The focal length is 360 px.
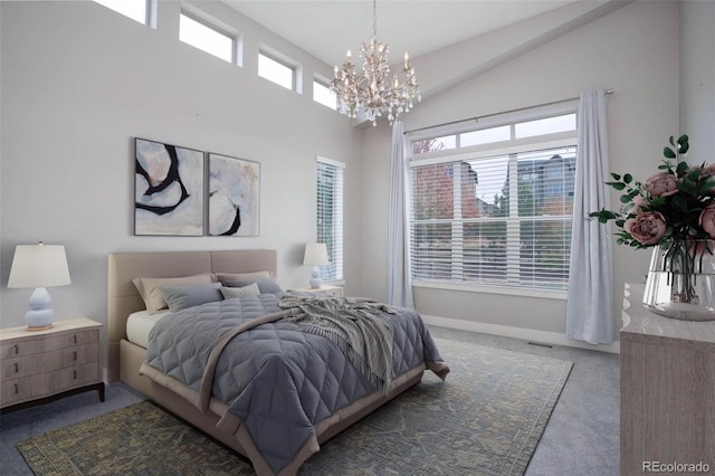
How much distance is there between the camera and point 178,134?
365 centimetres

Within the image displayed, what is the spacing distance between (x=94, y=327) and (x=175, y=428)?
104cm

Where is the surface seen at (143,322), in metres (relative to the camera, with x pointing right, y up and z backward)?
(-1.74, -0.68, -2.91)

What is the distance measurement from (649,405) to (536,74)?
4.51 m

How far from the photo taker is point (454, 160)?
5133mm

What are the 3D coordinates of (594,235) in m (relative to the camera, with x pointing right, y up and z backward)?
(2.60, 0.03, -3.93)

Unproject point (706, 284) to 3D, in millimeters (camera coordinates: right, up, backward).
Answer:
(1167, -155, -1200)

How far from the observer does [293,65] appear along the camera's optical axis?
4977mm

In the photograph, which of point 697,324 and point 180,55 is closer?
point 697,324

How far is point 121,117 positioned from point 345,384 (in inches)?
119

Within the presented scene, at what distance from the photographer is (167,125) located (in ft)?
11.7

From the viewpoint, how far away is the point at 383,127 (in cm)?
584

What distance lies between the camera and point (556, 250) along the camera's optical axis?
4398mm

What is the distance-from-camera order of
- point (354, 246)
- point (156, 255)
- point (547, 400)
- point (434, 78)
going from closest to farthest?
point (547, 400), point (156, 255), point (434, 78), point (354, 246)

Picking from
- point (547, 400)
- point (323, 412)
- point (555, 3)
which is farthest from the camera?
point (555, 3)

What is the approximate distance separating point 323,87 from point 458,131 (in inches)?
83.7

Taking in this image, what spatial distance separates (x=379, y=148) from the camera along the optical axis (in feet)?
19.3

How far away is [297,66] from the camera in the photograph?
4996 millimetres

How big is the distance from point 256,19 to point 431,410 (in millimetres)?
4558

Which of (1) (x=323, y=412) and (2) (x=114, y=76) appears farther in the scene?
(2) (x=114, y=76)

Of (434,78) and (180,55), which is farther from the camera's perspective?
(434,78)

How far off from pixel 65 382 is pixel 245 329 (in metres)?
1.49

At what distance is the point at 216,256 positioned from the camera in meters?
3.88
